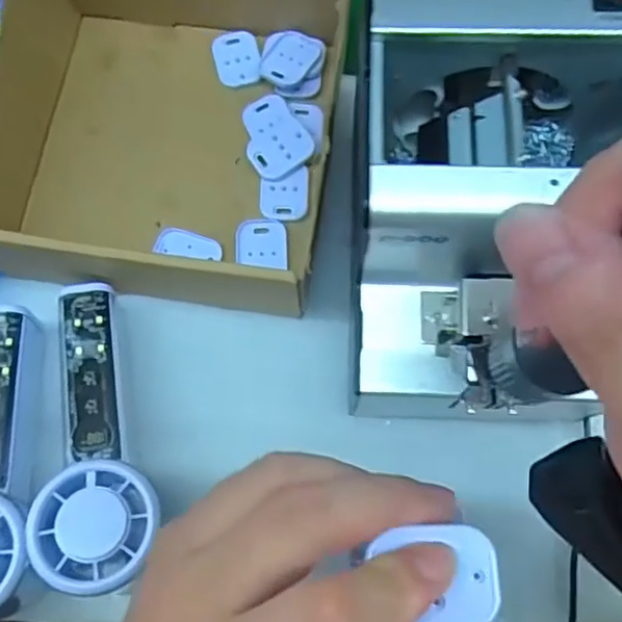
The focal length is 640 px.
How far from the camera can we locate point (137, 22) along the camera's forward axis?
43.0 cm

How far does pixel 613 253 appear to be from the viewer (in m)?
0.130

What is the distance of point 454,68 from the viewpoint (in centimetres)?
29.0

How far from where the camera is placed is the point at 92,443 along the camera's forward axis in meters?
0.312

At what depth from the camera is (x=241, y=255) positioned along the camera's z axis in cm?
38.0

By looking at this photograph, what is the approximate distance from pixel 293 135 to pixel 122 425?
0.198m

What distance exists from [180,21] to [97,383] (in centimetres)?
25.1

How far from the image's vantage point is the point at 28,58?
380 millimetres

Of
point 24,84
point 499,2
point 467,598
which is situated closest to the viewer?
point 467,598

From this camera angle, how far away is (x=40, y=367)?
1.174 ft

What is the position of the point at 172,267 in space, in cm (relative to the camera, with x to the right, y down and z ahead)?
(-7.9, -2.5, 36.7)

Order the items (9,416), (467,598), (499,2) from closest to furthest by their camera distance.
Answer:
(467,598)
(499,2)
(9,416)

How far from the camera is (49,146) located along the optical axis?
40.3cm

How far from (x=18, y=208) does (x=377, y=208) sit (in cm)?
24.2

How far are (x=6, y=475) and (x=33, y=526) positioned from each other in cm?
4.1

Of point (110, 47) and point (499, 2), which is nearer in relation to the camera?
point (499, 2)

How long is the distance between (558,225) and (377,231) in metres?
0.121

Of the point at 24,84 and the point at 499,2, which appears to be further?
the point at 24,84

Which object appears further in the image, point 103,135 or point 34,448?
point 103,135

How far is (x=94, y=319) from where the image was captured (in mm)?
342

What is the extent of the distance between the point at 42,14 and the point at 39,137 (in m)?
0.073

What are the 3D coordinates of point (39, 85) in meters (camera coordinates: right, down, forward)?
(-0.167, -0.138, 0.394)

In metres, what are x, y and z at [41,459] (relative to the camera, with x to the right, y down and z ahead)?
(-0.146, 0.080, 0.348)
